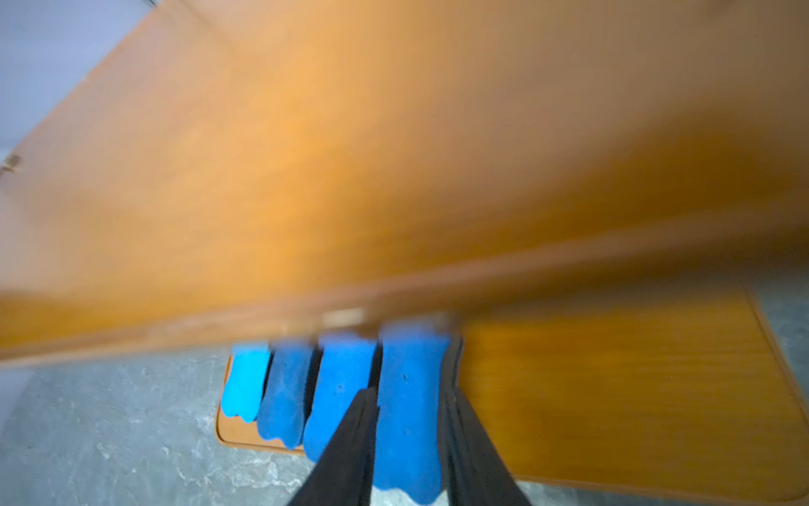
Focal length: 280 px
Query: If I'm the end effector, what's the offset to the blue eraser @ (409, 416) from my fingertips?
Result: Right: 0.0 cm, down: 2.8 cm and forward: 1.6 cm.
